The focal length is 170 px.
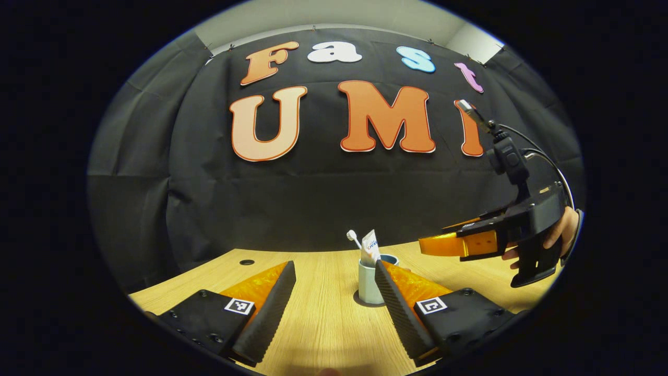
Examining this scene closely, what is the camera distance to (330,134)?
1.770ft

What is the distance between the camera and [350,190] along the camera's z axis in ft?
1.892

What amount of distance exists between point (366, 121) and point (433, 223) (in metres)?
0.540

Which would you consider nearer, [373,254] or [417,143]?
[373,254]

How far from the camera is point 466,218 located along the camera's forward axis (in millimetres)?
587

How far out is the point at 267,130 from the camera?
527mm

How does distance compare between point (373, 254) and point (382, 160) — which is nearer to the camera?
point (373, 254)

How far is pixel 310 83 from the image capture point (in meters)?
0.509

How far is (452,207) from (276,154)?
75.2 centimetres

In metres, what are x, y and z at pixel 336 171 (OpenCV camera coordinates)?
(0.010, -0.078, 0.563)

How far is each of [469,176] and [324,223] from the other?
2.233 feet

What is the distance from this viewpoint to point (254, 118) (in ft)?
1.703

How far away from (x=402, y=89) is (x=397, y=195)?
1.624ft

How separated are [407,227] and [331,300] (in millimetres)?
443

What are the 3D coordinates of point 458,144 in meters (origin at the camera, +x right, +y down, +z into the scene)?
(0.545, -0.235, 0.550)

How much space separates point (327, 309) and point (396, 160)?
0.562 m

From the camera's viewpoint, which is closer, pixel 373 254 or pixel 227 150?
pixel 373 254

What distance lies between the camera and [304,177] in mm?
563

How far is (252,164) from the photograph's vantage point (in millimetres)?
551

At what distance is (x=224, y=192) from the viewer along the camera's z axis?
0.560 meters

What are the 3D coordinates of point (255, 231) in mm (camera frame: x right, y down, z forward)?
(-307, 175, 591)
